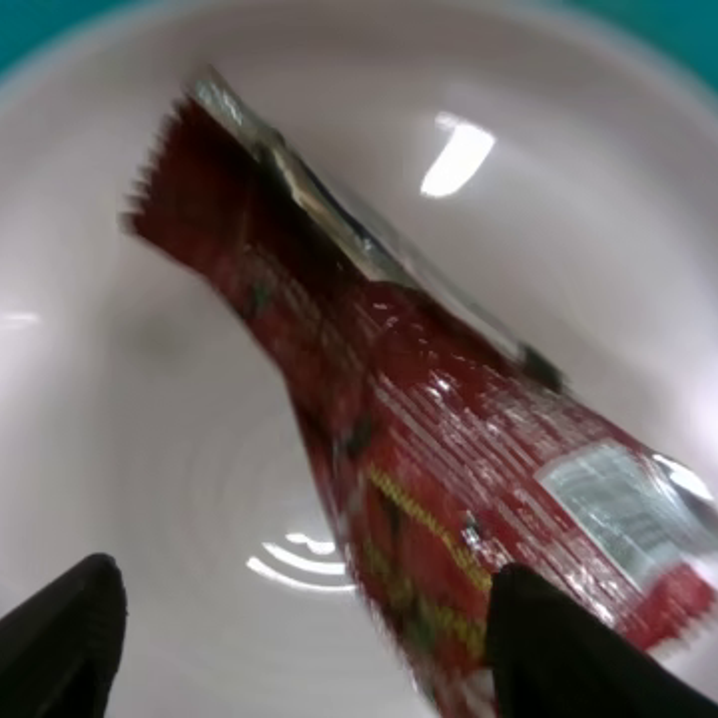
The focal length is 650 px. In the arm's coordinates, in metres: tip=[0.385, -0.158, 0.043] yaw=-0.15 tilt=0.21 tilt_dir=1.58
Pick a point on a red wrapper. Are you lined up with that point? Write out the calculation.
Red wrapper: pixel (481, 477)
Spot straight below the gripper: (311, 479)
Error right in the picture ≈ 0.031 m
Error up in the picture ≈ 0.008 m
Picture right, in the arm's axes = (cos(yaw), sin(yaw)) = (cos(-0.15), sin(-0.15)) = (0.989, -0.149)
Picture up, in the arm's axes = (-sin(yaw), cos(yaw)) = (0.149, 0.989)
Move = error right × picture right + error up × picture up = 0.031 × (0.989, -0.149) + 0.008 × (0.149, 0.989) = (0.032, 0.003) m
Target = tip + move = (0.385, -0.158) + (0.032, 0.003) = (0.417, -0.155) m
Distance to move = √(0.032² + 0.003²) = 0.032 m
Lined up (within 0.02 m)? 0.032 ≥ 0.02, so no
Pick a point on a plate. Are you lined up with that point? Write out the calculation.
Plate: pixel (56, 425)
Spot straight below the gripper: (311, 479)
Error right in the picture ≈ -0.050 m
Error up in the picture ≈ 0.012 m
Picture right, in the arm's axes = (cos(yaw), sin(yaw)) = (cos(-0.15), sin(-0.15)) = (0.989, -0.149)
Picture up, in the arm's axes = (-sin(yaw), cos(yaw)) = (0.149, 0.989)
Move = error right × picture right + error up × picture up = -0.050 × (0.989, -0.149) + 0.012 × (0.149, 0.989) = (-0.048, 0.019) m
Target = tip + move = (0.385, -0.158) + (-0.048, 0.019) = (0.337, -0.139) m
Distance to move = √((-0.048)² + 0.019²) = 0.052 m
Lined up (within 0.02 m)? 0.052 ≥ 0.02, so no
